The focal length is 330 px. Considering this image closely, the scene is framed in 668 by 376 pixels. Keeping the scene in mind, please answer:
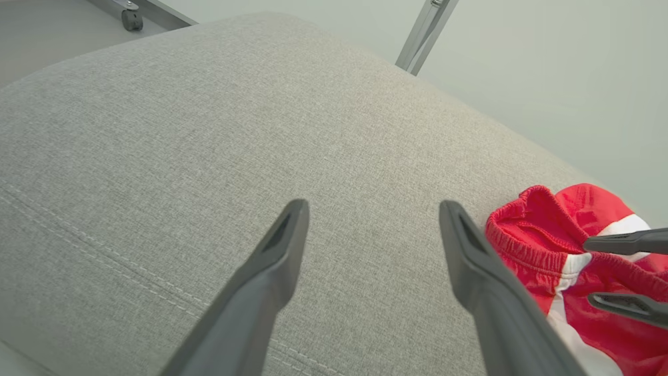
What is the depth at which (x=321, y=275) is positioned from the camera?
21.0 cm

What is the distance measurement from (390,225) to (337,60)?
25.9 centimetres

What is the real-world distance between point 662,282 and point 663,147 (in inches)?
28.17

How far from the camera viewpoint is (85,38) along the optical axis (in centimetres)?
83.1

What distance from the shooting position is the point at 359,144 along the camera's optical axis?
0.289 m

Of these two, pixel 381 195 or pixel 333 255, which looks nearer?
pixel 333 255

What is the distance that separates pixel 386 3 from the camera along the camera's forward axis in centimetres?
72.8

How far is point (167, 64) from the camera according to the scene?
11.91 inches

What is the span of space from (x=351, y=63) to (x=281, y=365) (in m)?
0.350

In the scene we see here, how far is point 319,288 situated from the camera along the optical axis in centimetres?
20.6

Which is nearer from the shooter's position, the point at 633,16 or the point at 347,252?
the point at 347,252

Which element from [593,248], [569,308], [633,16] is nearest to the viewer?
[593,248]

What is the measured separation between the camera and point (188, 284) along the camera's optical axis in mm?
201

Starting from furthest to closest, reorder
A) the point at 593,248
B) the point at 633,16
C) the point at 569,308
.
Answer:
the point at 633,16 → the point at 569,308 → the point at 593,248

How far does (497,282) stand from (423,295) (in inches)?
6.15

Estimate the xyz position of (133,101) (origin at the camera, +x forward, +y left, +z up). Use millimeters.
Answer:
(260, 152, 67)

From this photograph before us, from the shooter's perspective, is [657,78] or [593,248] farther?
[657,78]

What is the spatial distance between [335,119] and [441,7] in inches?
22.27

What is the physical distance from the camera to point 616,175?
0.728 m

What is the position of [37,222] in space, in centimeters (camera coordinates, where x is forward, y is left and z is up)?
(20.4, 17.8, -2.1)

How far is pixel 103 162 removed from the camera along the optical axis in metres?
0.223

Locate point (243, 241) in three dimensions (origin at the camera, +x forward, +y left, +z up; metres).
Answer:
(0.213, 0.057, -0.034)

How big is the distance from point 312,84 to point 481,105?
59.0 centimetres
